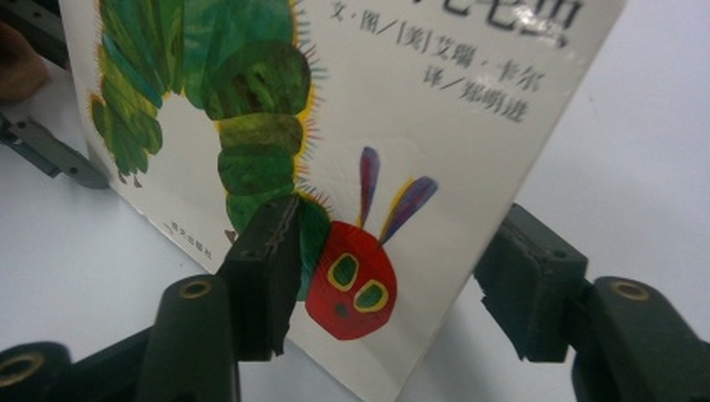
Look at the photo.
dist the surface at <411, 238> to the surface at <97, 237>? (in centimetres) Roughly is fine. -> 17
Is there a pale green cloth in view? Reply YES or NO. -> NO
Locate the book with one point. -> <436, 126>
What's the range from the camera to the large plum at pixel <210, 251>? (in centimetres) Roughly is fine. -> Not visible
